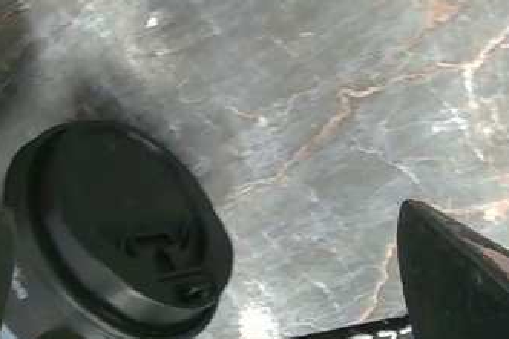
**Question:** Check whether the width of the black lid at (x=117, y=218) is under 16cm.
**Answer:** Yes

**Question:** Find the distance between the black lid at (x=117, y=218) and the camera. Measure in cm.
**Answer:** 22.1cm

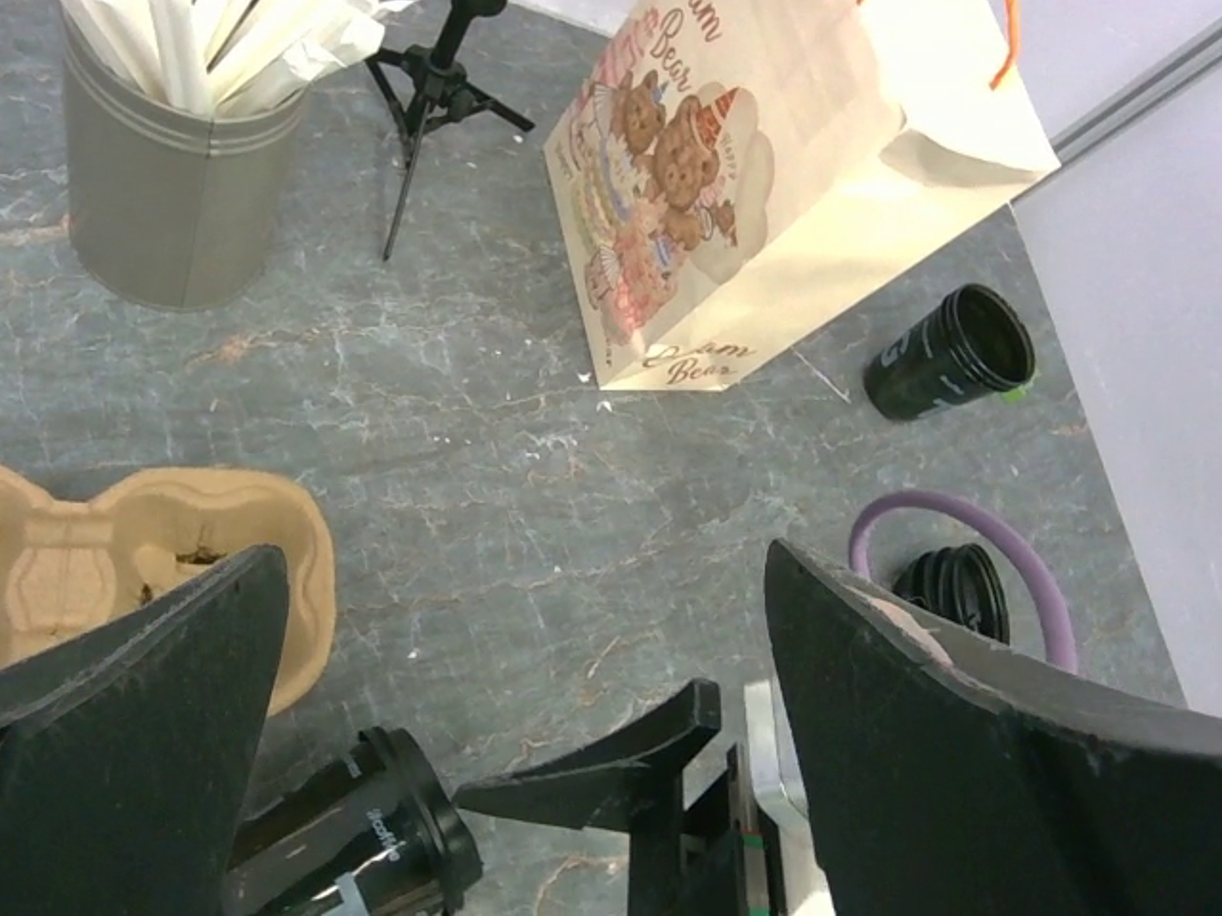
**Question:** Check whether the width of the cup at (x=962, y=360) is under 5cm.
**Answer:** No

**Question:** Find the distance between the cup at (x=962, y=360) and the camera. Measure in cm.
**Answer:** 61.4cm

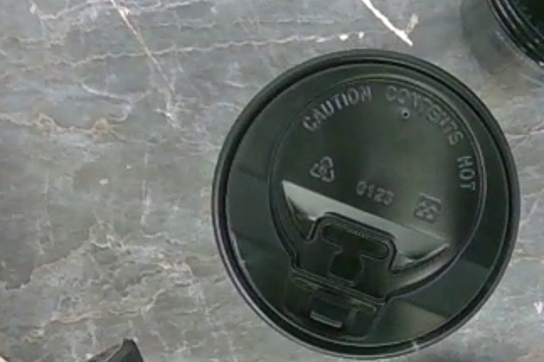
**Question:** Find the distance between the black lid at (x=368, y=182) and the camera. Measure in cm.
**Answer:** 20.4cm

